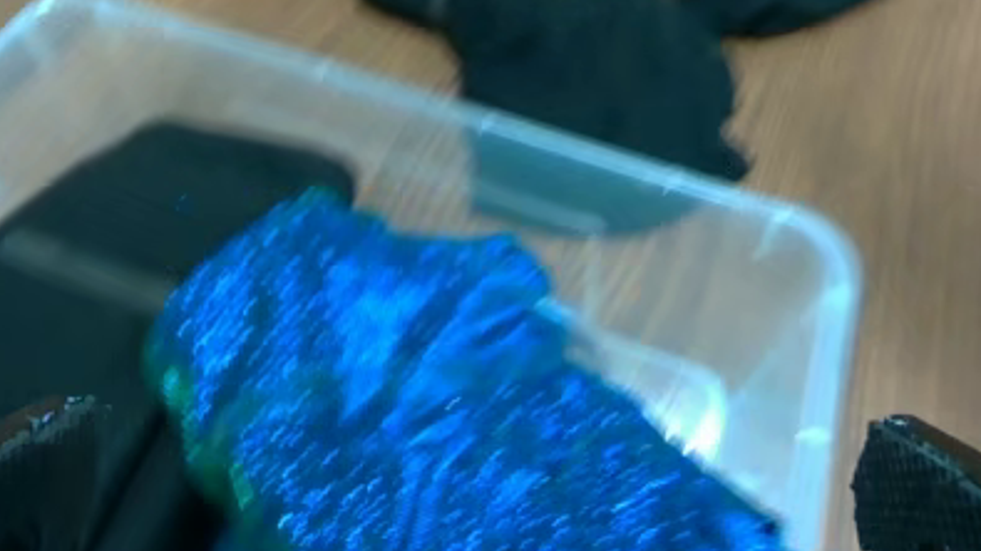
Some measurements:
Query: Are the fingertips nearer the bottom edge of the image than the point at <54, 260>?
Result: Yes
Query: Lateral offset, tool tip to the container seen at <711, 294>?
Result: Right: 4.0 inches
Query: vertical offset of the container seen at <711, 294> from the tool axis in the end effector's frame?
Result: Down: 5.4 inches
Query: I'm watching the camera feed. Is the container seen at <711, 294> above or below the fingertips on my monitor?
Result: Above
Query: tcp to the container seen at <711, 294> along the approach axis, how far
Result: Approx. 8.7 inches
